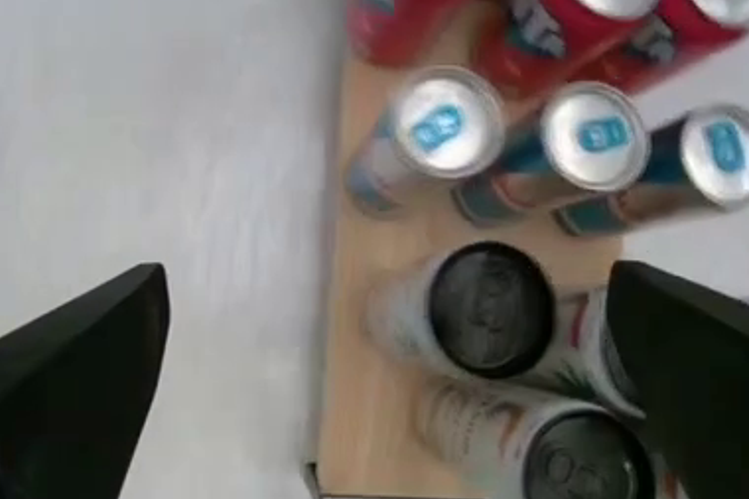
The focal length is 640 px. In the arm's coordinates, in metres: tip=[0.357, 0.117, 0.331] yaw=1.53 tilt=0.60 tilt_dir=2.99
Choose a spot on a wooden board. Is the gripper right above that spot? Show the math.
Wooden board: pixel (377, 464)
Going straight down, the gripper lands at: (305, 340)
Error right in the picture ≈ 0.042 m
Error up in the picture ≈ -0.071 m
Picture right, in the arm's axes = (cos(yaw), sin(yaw)) = (cos(1.53), sin(1.53)) = (0.041, 0.999)
Picture up, in the arm's axes = (-sin(yaw), cos(yaw)) = (-0.999, 0.041)
Move = error right × picture right + error up × picture up = 0.042 × (0.041, 0.999) + (-0.071) × (-0.999, 0.041) = (0.073, 0.039) m
Goal = tip + move = (0.357, 0.117) + (0.073, 0.039) = (0.430, 0.156) m
Length of the move = √(0.073² + 0.039²) = 0.083 m
Lined up (within 0.02 m)? 0.083 ≥ 0.02, so no
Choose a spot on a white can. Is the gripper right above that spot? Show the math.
White can: pixel (539, 446)
Going straight down, the gripper lands at: (305, 340)
Error right in the picture ≈ 0.082 m
Error up in the picture ≈ -0.042 m
Picture right, in the arm's axes = (cos(yaw), sin(yaw)) = (cos(1.53), sin(1.53)) = (0.041, 0.999)
Picture up, in the arm's axes = (-sin(yaw), cos(yaw)) = (-0.999, 0.041)
Move = error right × picture right + error up × picture up = 0.082 × (0.041, 0.999) + (-0.042) × (-0.999, 0.041) = (0.045, 0.080) m
Goal = tip + move = (0.357, 0.117) + (0.045, 0.080) = (0.402, 0.197) m
Length of the move = √(0.045² + 0.080²) = 0.092 m
Lined up (within 0.02 m)? 0.092 ≥ 0.02, so no
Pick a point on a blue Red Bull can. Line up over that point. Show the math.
Blue Red Bull can: pixel (710, 174)
Going straight down, the gripper lands at: (305, 340)
Error right in the picture ≈ 0.175 m
Error up in the picture ≈ 0.071 m
Picture right, in the arm's axes = (cos(yaw), sin(yaw)) = (cos(1.53), sin(1.53)) = (0.041, 0.999)
Picture up, in the arm's axes = (-sin(yaw), cos(yaw)) = (-0.999, 0.041)
Move = error right × picture right + error up × picture up = 0.175 × (0.041, 0.999) + 0.071 × (-0.999, 0.041) = (-0.064, 0.178) m
Goal = tip + move = (0.357, 0.117) + (-0.064, 0.178) = (0.293, 0.295) m
Length of the move = √((-0.064)² + 0.178²) = 0.189 m
Lined up to begin with (within 0.02 m)? 0.189 ≥ 0.02, so no
